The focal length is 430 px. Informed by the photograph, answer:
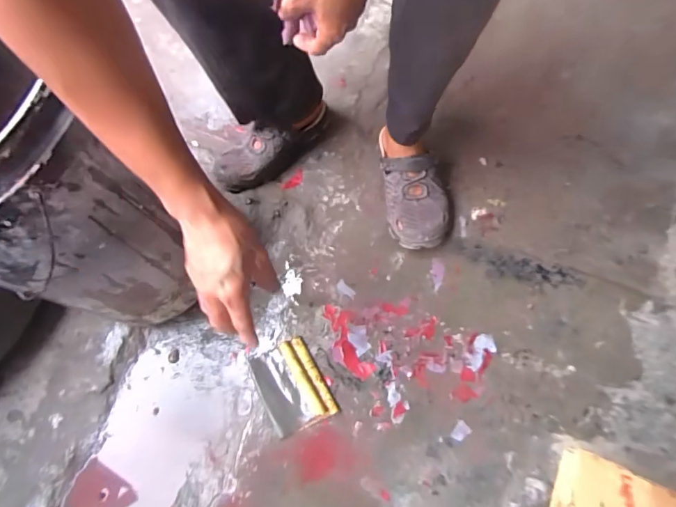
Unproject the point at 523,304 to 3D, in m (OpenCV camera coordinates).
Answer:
(0.313, 0.086, 0.706)

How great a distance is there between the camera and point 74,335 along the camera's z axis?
75.7cm

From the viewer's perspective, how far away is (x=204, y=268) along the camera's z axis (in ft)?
1.424

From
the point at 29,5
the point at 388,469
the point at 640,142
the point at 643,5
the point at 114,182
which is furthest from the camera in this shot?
the point at 643,5

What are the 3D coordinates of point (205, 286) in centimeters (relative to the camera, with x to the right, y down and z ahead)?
(-13.2, 3.3, 43.8)

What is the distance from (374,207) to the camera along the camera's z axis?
795mm

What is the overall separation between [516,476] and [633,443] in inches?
7.18

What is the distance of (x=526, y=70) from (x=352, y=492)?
0.895 metres

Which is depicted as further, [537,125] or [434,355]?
[537,125]

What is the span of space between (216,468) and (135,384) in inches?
7.59

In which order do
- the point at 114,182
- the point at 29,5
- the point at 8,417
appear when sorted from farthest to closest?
1. the point at 8,417
2. the point at 114,182
3. the point at 29,5

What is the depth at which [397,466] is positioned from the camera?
63.7cm

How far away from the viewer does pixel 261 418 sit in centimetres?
68.3

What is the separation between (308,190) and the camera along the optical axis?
2.672 ft

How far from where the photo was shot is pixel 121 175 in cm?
50.9

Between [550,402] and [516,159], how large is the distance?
0.455 m

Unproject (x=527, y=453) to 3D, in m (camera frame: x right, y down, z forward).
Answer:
(0.284, 0.300, 0.627)

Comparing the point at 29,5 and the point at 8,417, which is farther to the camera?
the point at 8,417

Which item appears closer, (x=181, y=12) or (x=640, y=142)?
(x=181, y=12)

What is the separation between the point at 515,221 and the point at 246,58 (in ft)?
1.741

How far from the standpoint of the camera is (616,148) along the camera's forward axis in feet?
2.691

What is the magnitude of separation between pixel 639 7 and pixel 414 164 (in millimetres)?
775

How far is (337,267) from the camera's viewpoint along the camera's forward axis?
758mm
